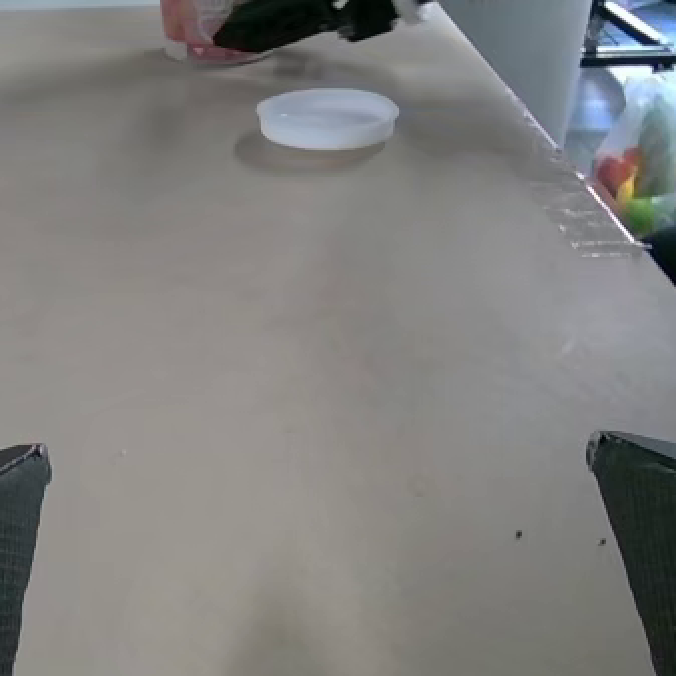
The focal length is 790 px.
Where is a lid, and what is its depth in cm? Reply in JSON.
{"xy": [305, 119], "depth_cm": 38.6}
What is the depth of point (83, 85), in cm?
46.6
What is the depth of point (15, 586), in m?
0.089
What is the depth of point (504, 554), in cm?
17.2
